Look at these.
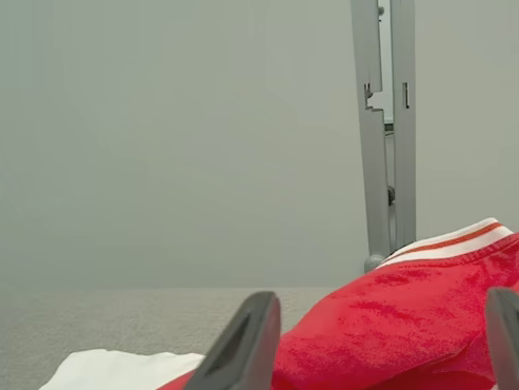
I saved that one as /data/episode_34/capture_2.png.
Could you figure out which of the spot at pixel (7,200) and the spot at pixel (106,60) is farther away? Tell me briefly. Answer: The spot at pixel (7,200), by depth.
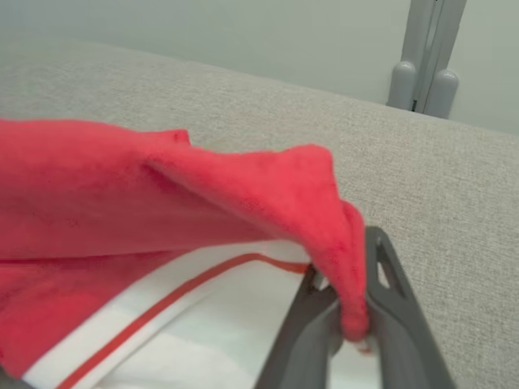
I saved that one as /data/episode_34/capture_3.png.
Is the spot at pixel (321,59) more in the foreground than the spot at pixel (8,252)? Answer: nope
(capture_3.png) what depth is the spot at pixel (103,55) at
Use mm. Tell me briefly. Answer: About 376 mm.
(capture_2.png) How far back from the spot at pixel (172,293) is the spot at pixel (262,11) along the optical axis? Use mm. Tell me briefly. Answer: Roughly 255 mm.
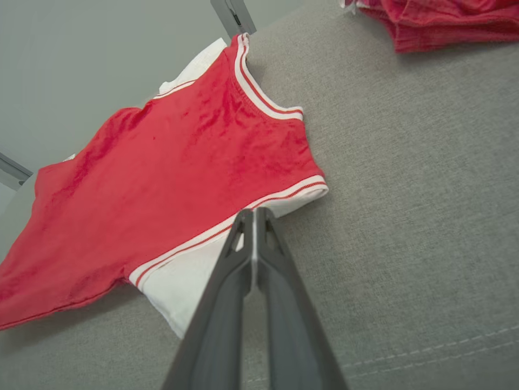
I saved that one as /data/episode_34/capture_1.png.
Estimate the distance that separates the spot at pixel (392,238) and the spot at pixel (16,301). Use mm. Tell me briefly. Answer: Straight line: 339 mm.
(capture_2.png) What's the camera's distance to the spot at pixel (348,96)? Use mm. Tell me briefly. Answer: I'd say 752 mm.
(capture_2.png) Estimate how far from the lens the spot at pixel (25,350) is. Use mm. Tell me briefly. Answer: About 423 mm.
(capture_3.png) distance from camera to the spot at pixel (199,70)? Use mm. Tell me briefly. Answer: Estimated at 360 mm.
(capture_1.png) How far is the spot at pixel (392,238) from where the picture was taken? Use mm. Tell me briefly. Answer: Approximately 166 mm.
